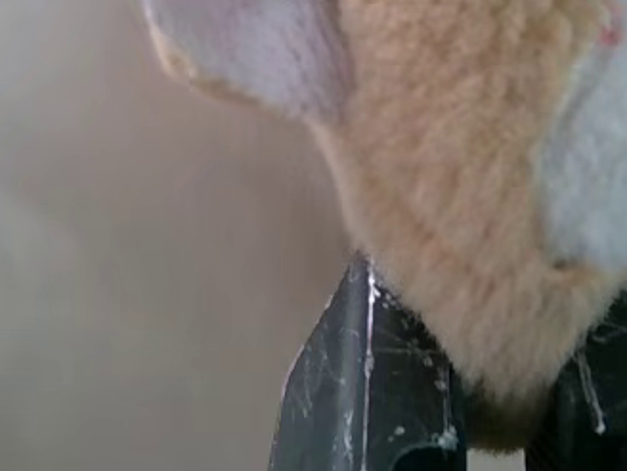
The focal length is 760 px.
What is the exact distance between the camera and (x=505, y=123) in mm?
61

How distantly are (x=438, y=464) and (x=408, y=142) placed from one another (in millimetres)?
26

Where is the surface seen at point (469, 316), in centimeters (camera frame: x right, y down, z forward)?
(1.3, 0.7, 6.4)

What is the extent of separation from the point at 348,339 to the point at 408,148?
0.67 inches

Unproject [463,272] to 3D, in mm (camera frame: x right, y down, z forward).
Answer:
(13, 3, 63)

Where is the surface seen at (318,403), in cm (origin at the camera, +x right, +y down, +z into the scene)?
(0.1, 1.3, 6.3)

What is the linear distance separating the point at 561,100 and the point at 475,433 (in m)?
0.03

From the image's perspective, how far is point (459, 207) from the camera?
0.205 ft

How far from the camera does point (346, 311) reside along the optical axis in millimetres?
67

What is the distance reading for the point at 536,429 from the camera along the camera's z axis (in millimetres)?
66

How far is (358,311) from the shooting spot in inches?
2.63

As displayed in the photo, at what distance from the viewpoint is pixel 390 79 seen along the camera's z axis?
0.06 meters

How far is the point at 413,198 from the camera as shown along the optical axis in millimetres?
64

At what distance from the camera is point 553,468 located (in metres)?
0.06

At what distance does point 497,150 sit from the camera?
2.42 inches
